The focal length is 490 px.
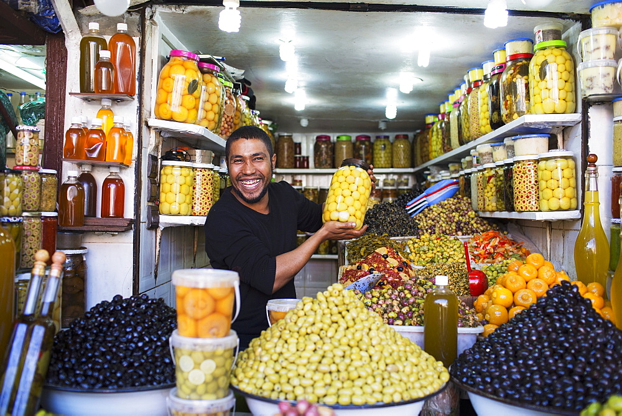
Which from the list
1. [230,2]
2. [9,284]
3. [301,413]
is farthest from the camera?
[230,2]

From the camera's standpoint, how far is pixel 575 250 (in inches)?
87.7

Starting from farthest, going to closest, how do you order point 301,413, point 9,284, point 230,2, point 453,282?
point 453,282
point 230,2
point 9,284
point 301,413

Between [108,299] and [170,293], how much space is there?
694mm

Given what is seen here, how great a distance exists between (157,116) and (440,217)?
7.41 feet

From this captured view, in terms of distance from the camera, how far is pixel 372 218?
12.8 feet

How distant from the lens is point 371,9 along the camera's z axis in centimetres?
252

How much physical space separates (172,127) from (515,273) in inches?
72.3

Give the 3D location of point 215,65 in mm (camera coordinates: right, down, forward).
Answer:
(-557, -832, 2838)

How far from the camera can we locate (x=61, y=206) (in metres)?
2.26

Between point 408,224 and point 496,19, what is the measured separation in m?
2.04

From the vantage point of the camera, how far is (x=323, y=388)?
122cm

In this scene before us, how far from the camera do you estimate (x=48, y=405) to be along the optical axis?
1.33 meters

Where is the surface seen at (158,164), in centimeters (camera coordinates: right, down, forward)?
(-84, -24, 269)

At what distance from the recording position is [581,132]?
94.2 inches

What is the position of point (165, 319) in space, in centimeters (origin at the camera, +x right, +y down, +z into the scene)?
(-46, 35, 154)

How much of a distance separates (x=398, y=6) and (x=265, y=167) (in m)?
1.11

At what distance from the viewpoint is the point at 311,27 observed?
2.77 m

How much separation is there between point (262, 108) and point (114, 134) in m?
2.68

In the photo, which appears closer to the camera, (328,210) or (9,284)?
(9,284)

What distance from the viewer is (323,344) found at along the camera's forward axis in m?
1.34

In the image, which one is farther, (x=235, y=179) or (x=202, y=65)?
(x=202, y=65)

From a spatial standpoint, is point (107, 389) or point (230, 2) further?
point (230, 2)
